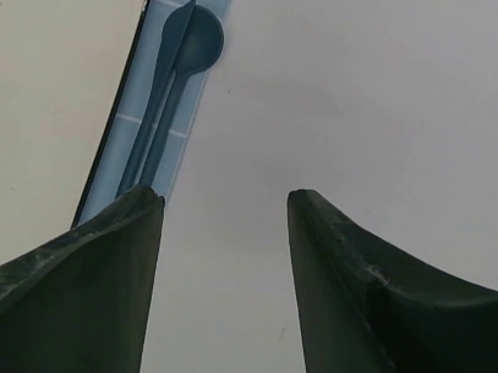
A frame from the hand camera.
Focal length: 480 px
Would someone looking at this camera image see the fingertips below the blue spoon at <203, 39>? Yes.
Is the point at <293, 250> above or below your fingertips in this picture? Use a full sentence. In the picture, the point at <293, 250> is below the fingertips.
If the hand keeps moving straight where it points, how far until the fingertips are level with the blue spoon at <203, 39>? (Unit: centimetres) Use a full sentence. Only counting the approach direction, the blue spoon at <203, 39> is forward of the fingertip plane by 16.8 centimetres.
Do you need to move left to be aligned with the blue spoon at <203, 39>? yes
